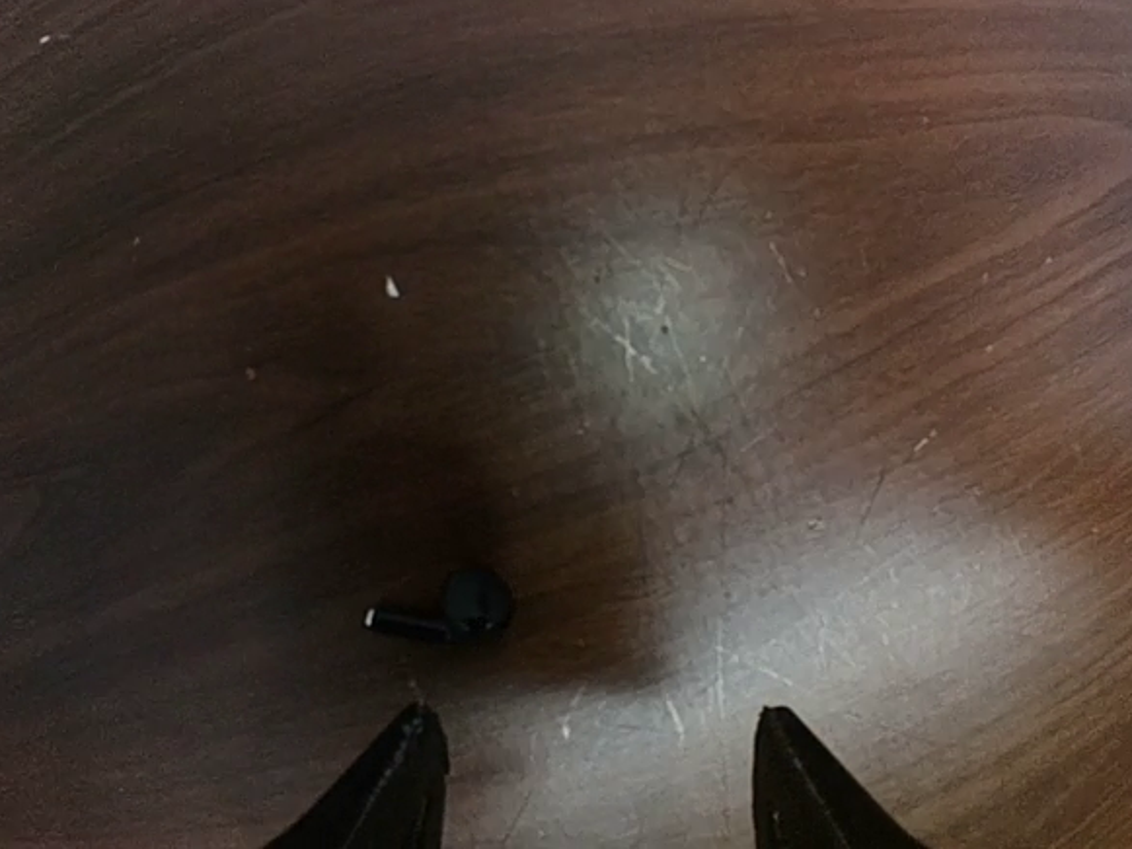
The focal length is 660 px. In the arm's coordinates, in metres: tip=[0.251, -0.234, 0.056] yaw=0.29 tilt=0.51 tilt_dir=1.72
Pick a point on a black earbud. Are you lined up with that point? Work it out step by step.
Black earbud: pixel (478, 600)
Spot straight below the gripper: (582, 656)
Offset right in the picture ≈ -0.023 m
Offset up in the picture ≈ 0.015 m
Picture right, in the arm's axes = (cos(yaw), sin(yaw)) = (cos(0.29), sin(0.29)) = (0.958, 0.286)
Picture up, in the arm's axes = (-sin(yaw), cos(yaw)) = (-0.286, 0.958)
Move = offset right * picture right + offset up * picture up = -0.023 * (0.958, 0.286) + 0.015 * (-0.286, 0.958) = (-0.026, 0.008) m
Target = tip + move = (0.251, -0.234) + (-0.026, 0.008) = (0.225, -0.226) m
Distance to move = sqrt((-0.026)^2 + 0.008^2) = 0.027 m
Lined up (within 0.02 m)? 0.027 >= 0.02, so no
